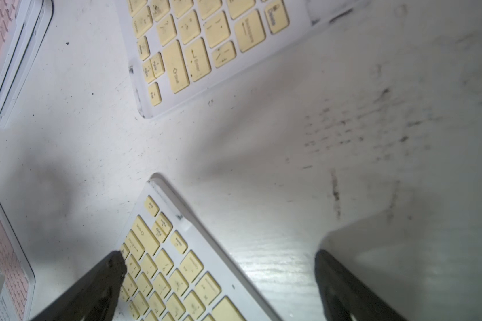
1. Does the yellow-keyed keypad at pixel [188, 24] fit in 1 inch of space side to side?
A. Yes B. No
A.
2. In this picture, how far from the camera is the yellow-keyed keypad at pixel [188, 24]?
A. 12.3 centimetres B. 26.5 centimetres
A.
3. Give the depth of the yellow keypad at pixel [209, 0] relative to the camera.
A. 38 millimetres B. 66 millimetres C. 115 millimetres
C.
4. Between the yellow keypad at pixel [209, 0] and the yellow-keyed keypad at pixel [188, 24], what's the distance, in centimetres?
1.8 centimetres.
